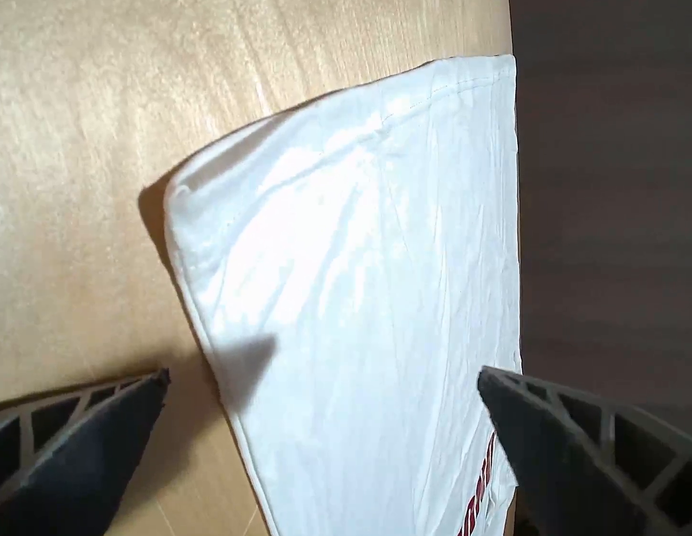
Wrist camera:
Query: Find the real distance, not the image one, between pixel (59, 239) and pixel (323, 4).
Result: 13.7 cm.
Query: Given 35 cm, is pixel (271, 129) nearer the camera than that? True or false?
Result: True.
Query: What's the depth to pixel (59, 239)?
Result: 9.4 cm.
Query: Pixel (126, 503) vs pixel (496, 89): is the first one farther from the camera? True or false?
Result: False.
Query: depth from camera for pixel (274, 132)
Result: 14.7 cm.
